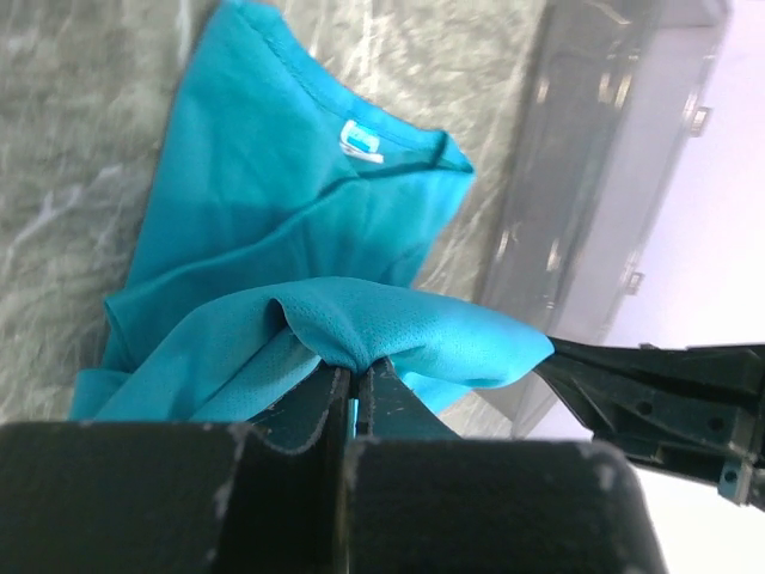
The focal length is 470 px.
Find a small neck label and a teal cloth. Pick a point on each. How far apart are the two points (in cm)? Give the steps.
Small neck label: pixel (360, 142), depth ≈ 25.8 cm
Teal cloth: pixel (282, 242), depth ≈ 23.3 cm
Gap across the image ≈ 6.9 cm
Depth gap = 25.8 - 23.3 = 2.5 cm
Total distance = √(gap across the image² + depth gap²) = √(6.9² + 2.5²) = 7.3 cm
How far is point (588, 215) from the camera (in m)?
0.654
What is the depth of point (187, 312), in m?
0.205
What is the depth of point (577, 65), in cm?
43.6
